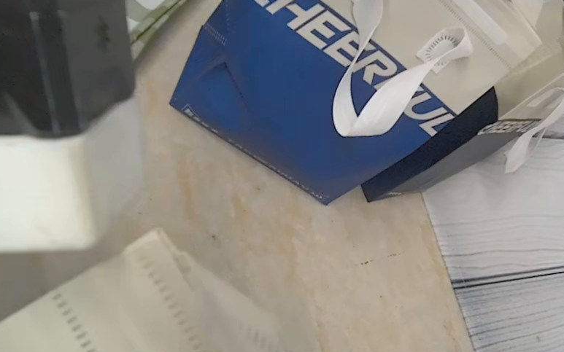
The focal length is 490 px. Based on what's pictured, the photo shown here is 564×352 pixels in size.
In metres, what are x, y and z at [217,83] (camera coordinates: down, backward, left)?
(-0.072, -0.420, 0.052)

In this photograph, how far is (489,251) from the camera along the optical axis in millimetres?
582

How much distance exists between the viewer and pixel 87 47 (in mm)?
86

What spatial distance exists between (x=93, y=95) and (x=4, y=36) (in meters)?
0.015

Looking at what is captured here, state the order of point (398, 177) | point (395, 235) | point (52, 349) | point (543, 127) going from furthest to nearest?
1. point (395, 235)
2. point (398, 177)
3. point (543, 127)
4. point (52, 349)

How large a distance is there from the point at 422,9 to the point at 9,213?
31.3 centimetres

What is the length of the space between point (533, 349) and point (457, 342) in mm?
85

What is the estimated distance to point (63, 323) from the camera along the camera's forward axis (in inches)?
4.62

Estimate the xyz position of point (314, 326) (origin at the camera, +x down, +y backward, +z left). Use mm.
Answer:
(131, -450, -31)

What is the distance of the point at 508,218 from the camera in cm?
56.8

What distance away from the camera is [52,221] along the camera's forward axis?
8.8 centimetres

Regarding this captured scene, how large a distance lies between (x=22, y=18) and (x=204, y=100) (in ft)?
1.185

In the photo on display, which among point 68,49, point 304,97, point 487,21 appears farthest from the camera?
point 304,97

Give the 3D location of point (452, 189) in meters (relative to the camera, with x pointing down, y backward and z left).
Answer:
(0.017, -0.617, -0.222)

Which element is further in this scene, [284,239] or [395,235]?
[395,235]

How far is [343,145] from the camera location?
1.427 feet

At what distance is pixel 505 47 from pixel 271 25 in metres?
0.176

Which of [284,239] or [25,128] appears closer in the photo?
[25,128]

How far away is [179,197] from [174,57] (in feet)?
0.432

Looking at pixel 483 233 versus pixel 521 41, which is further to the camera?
pixel 483 233

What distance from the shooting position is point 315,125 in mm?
425

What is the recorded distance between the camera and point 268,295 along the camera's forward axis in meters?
0.435

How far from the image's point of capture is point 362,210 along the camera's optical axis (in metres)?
0.550
